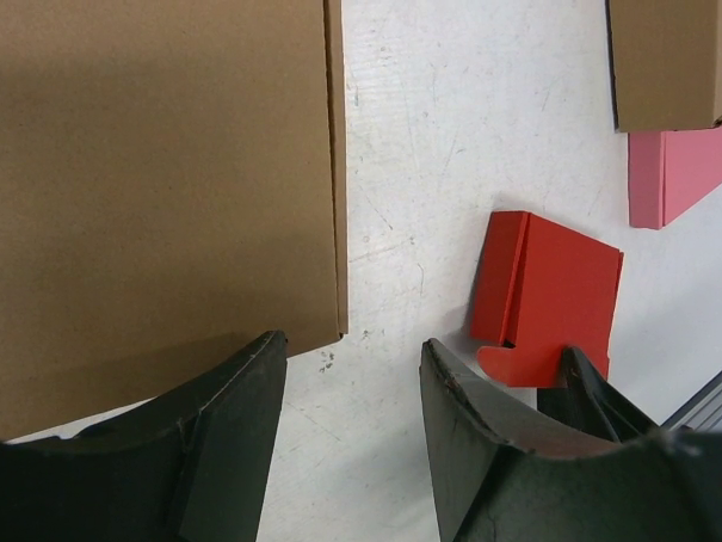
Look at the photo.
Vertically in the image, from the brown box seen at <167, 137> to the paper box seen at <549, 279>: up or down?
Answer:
down
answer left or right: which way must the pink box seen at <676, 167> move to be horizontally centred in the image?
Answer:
left
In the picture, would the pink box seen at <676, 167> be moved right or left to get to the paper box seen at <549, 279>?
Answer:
left
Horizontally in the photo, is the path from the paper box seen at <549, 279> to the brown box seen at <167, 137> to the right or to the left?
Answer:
left
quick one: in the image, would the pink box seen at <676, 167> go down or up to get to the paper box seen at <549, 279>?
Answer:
down
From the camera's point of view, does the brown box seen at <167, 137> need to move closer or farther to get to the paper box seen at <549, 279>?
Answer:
farther
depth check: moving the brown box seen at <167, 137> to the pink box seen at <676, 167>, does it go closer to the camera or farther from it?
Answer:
farther
